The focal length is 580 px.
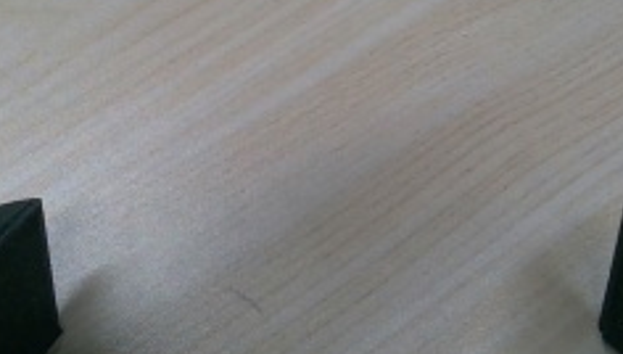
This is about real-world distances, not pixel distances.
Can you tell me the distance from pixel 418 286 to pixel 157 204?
0.07 metres

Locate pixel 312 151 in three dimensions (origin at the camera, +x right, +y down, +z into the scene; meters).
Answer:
(0.000, -0.007, 0.157)

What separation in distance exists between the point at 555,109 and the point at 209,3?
0.357 ft

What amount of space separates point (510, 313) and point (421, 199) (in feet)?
0.12

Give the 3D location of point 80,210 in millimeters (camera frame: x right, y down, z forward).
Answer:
(-60, 9, 145)

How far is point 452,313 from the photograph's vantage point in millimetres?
138

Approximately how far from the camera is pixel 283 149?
6.20 inches

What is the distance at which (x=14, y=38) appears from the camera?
0.557 ft

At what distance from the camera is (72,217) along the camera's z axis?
144 mm

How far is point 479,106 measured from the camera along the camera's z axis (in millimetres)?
168

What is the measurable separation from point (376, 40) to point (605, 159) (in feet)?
0.24

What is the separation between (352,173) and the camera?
6.11 inches

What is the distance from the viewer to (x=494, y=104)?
0.555 feet

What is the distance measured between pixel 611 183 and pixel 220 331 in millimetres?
111

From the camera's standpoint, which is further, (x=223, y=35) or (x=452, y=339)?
(x=223, y=35)

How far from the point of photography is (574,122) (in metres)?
0.17

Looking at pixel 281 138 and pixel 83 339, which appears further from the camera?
pixel 281 138

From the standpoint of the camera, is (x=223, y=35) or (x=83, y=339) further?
(x=223, y=35)

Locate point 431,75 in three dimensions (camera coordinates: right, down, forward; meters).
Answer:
(0.035, -0.030, 0.173)

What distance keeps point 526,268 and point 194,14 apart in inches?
4.76

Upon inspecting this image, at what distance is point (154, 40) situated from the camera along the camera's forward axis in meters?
0.17
